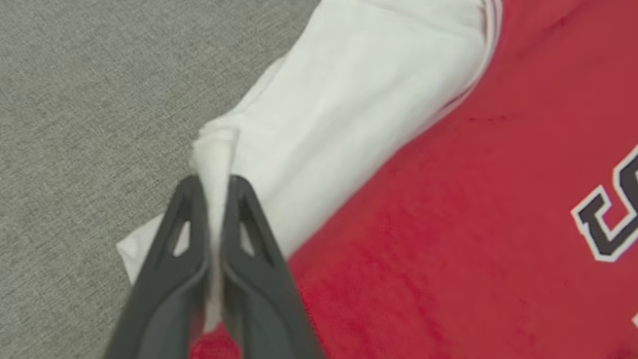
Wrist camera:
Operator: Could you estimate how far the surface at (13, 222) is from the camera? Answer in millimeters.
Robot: About 165 millimeters
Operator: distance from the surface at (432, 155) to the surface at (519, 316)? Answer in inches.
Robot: About 2.4 inches
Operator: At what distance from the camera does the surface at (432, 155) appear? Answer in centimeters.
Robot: About 20.5 centimeters
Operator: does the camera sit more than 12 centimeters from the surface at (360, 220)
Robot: Yes
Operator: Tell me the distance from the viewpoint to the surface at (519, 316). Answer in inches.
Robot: About 7.3 inches
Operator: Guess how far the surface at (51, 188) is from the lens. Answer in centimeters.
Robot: About 17.3 centimeters
